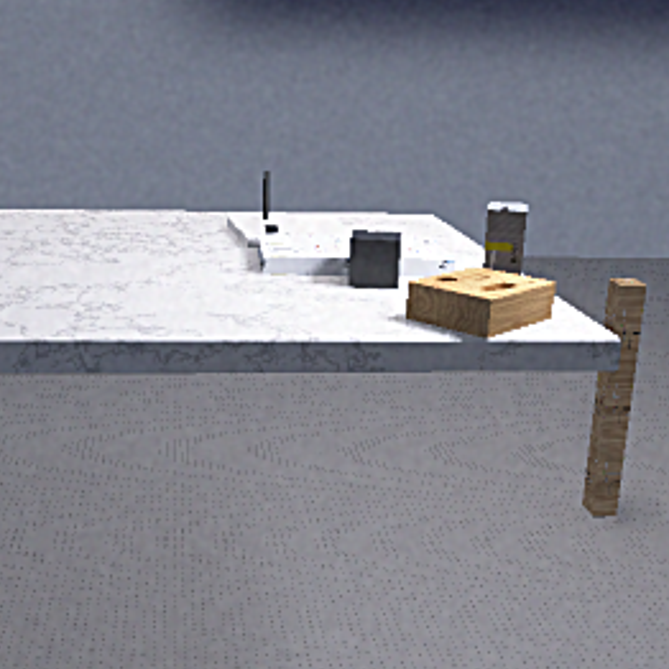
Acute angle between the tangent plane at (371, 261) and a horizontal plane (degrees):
90 deg
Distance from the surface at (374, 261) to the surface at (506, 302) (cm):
19.2 centimetres
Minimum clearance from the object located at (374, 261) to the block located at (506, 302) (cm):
7.7 centimetres
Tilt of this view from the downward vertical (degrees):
75 deg
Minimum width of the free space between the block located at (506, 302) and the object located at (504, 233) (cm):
1.1 centimetres
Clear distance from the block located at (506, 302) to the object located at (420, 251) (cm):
11.1 centimetres
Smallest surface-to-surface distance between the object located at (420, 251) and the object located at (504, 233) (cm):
5.8 centimetres
